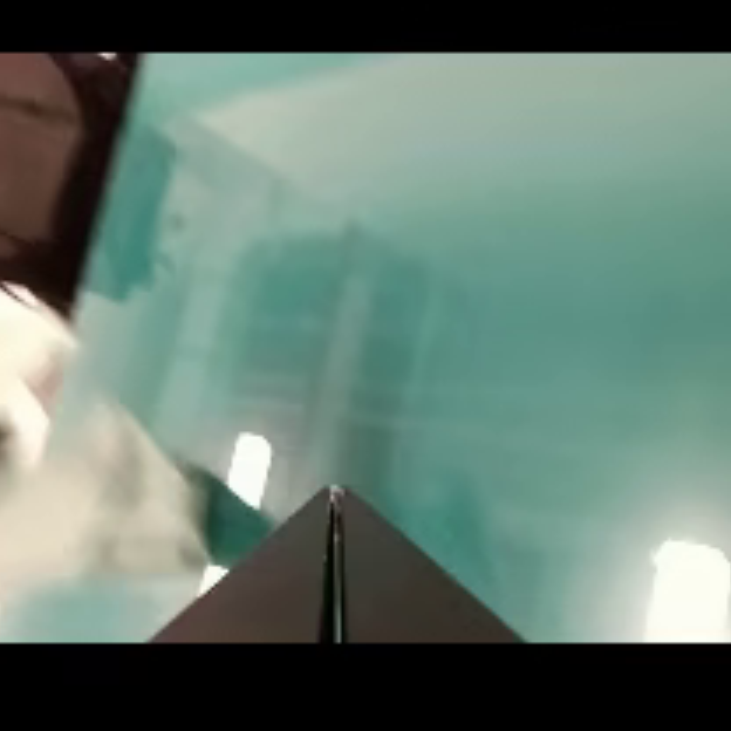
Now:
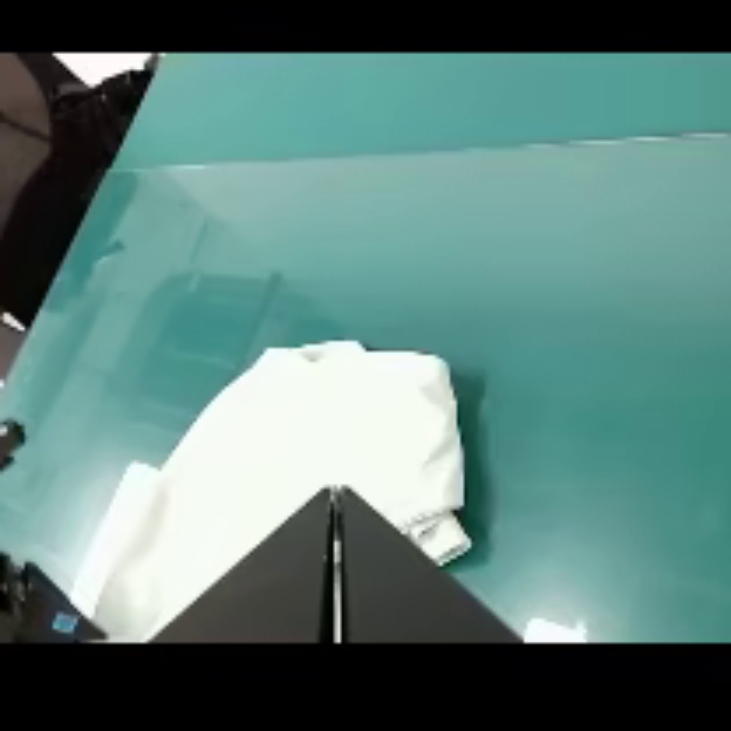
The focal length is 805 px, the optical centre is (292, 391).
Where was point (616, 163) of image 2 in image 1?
out of view
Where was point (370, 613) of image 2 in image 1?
on the gripper
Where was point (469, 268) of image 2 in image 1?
[486, 168]
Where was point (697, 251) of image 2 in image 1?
out of view
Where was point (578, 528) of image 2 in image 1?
[633, 442]
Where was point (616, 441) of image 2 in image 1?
[669, 334]
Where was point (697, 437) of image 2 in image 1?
out of view
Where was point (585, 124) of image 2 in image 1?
out of view
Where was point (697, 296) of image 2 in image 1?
out of view
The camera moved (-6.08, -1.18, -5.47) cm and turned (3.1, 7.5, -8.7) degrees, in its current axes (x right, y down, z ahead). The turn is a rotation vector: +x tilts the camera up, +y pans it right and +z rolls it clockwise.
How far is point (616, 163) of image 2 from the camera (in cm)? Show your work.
Same point in image 1: out of view, so can't triangulate
Estimated depth ~ 61.7 cm
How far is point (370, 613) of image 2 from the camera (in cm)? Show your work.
Same point in image 1: it moves with the camera, so can't triangulate
Estimated depth ~ 11.8 cm
